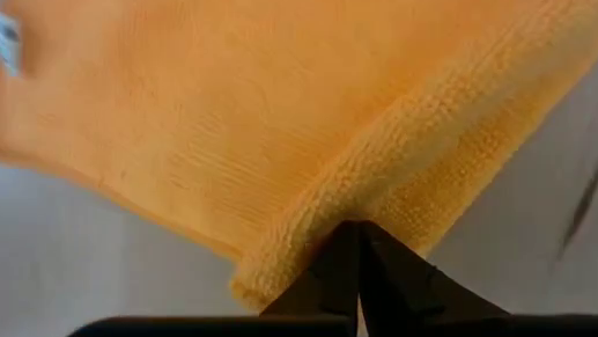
The distance from the camera to the point at (256, 149) is 12.6 centimetres.
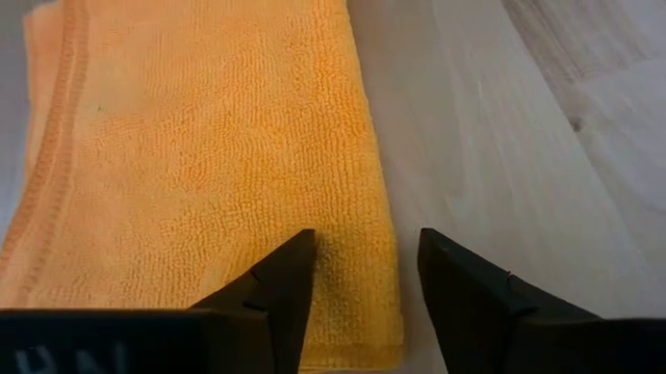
The distance from the camera to the point at (315, 31) is 12.2 centimetres.
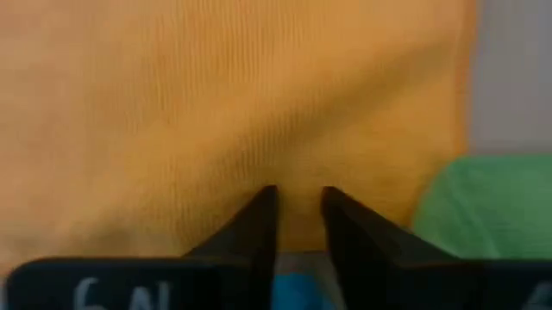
The distance from the camera to the point at (500, 96) is 10.6 centimetres.
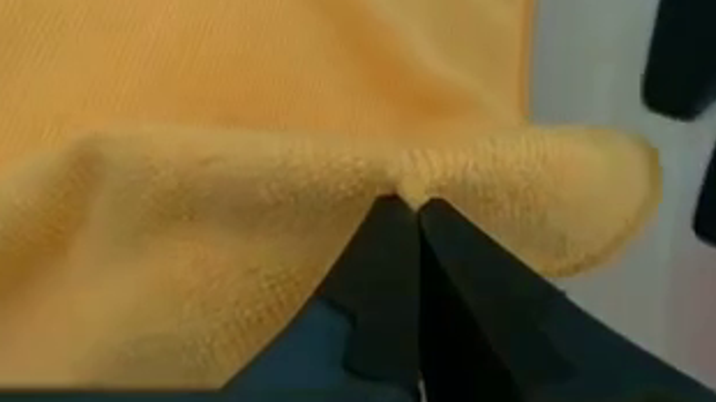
The distance from the camera to the point at (426, 75) is 28.1 centimetres.
